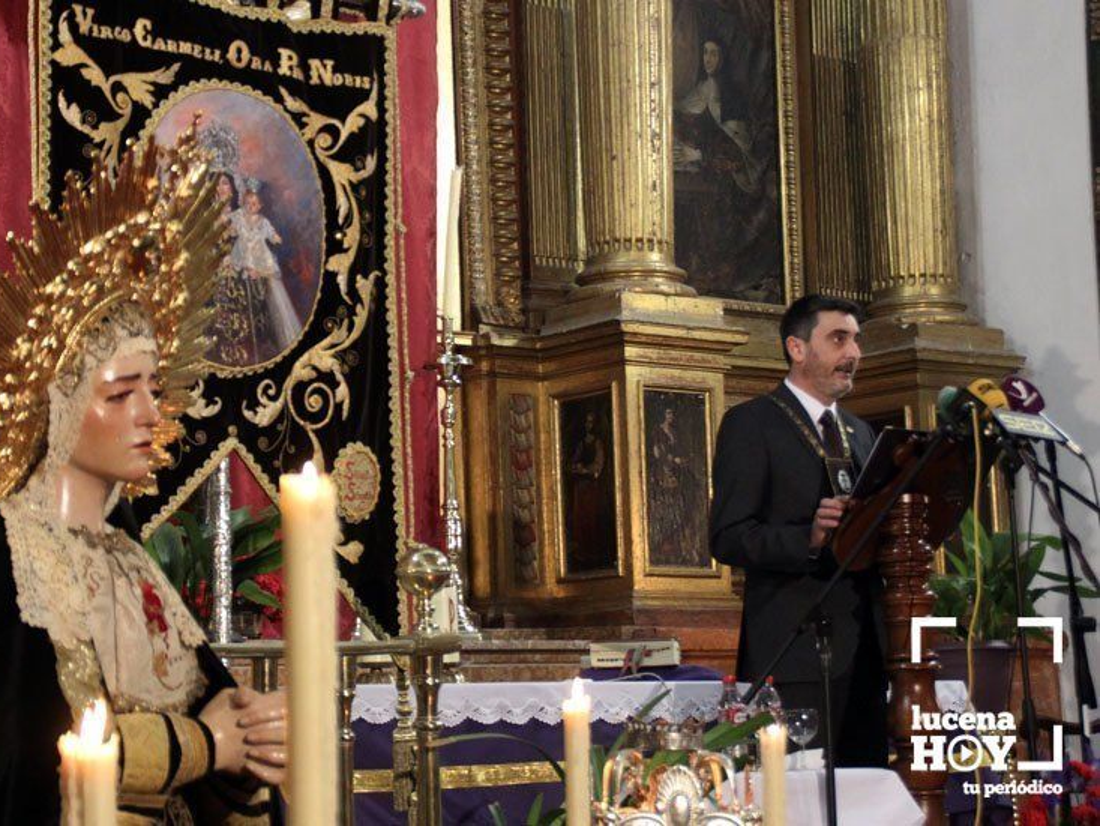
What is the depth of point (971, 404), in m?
3.930
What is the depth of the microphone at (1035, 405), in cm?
432.0
